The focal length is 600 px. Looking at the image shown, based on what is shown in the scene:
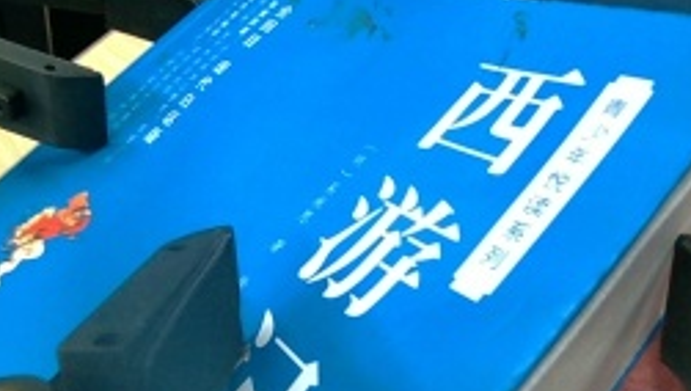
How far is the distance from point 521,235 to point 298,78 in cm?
7.5

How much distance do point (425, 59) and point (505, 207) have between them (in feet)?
0.149

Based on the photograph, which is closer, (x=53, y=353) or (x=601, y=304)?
(x=601, y=304)

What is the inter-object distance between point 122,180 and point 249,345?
72 mm

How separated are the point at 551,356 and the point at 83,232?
0.370 feet

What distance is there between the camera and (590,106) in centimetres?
10.3

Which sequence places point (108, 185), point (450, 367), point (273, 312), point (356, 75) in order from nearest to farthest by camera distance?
point (450, 367) < point (273, 312) < point (356, 75) < point (108, 185)

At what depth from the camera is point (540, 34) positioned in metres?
0.120

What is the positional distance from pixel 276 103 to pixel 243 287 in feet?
0.167

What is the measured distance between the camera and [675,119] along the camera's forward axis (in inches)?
3.70

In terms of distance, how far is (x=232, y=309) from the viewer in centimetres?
8.5

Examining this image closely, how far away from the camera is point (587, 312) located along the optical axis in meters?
0.081

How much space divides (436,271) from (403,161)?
0.025 meters

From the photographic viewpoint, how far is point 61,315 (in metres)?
0.130

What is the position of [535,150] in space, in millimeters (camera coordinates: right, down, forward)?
(33, -8, 101)

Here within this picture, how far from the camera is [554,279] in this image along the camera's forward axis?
0.084 m

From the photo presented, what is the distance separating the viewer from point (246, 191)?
0.127 meters

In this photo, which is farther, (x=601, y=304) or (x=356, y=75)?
(x=356, y=75)

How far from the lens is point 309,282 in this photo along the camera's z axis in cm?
10.3

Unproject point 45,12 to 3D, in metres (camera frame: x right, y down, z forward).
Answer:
(-0.108, -0.066, 0.231)

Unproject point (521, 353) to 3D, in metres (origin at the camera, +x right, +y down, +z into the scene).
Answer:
(0.024, 0.022, 0.079)

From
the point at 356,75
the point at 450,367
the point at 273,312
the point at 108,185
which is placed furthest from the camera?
the point at 108,185

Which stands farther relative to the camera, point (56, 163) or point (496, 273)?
point (56, 163)
